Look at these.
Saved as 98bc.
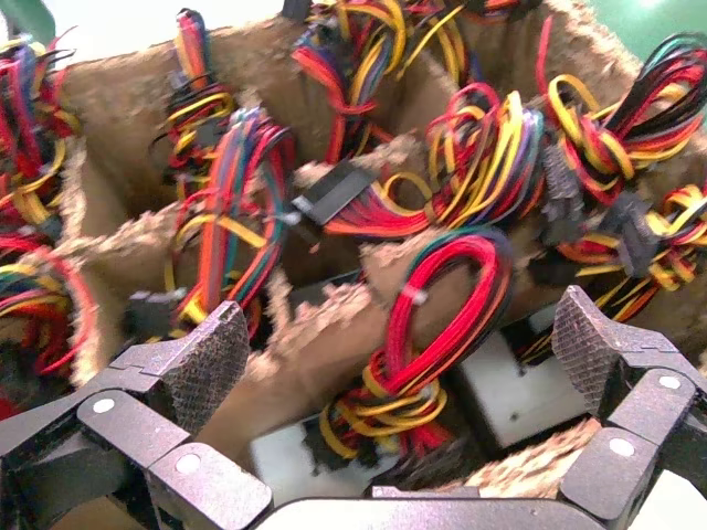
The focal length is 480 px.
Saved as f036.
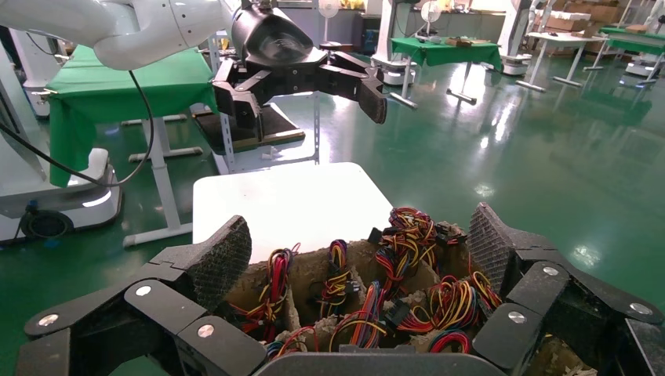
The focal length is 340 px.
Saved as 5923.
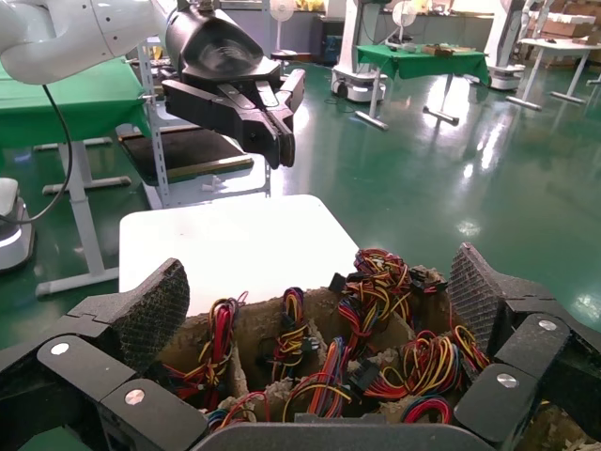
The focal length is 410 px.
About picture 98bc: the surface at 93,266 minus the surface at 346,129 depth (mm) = -52
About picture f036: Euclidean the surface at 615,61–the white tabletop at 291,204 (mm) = 8159
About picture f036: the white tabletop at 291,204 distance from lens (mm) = 1029
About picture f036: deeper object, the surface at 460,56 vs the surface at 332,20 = surface at 332,20
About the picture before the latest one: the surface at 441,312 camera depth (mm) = 441
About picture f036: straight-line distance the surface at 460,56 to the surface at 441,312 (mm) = 3791
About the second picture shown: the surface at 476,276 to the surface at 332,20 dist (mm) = 6078
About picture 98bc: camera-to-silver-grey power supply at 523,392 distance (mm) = 269
